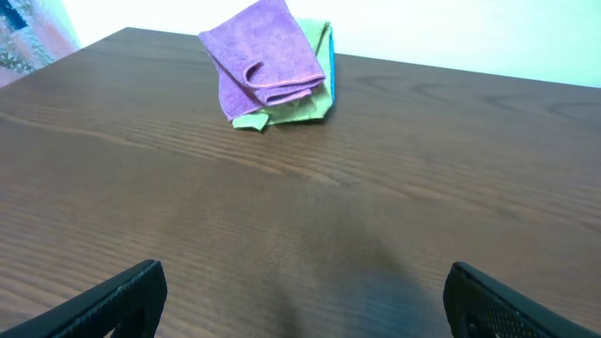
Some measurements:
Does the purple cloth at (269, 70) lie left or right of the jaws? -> left
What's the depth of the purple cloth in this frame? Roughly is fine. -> 13 inches
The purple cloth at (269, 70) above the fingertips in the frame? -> yes
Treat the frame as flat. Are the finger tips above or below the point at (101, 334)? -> above
